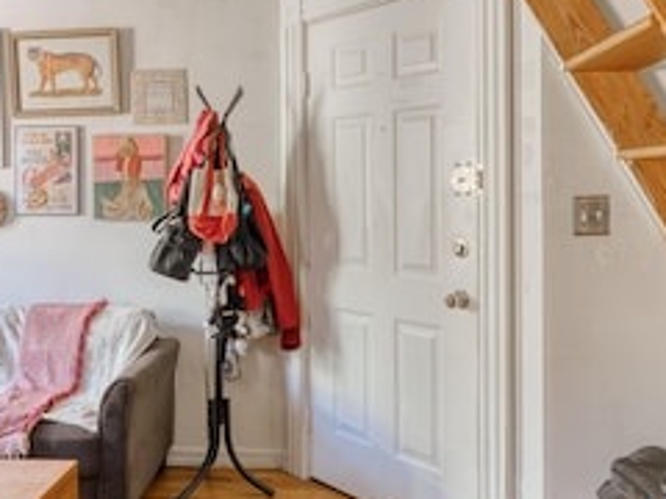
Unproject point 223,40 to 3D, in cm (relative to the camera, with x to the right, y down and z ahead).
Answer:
(-51, -97, 349)

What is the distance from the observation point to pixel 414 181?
119 inches

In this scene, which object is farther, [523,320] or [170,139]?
[170,139]

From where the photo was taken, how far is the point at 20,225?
358cm

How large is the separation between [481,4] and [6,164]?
7.49ft

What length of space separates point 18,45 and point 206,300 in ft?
4.90

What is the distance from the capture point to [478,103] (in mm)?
2730

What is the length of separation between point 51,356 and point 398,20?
1.98 metres

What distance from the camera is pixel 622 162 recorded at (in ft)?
7.92

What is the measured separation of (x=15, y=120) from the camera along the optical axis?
11.6 feet

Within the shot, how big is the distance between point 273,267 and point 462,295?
2.77 feet

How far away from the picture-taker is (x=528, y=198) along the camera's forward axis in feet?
8.50

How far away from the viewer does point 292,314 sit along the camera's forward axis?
3.34 m

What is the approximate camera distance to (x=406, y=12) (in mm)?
2959

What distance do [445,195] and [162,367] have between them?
139 centimetres

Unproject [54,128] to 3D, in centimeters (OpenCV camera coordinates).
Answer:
(-132, -57, 353)

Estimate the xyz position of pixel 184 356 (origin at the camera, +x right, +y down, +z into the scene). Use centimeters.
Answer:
(-70, 49, 362)

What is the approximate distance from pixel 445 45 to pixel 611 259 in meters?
0.95

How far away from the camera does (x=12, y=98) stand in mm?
3514

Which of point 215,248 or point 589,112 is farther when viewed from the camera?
point 215,248
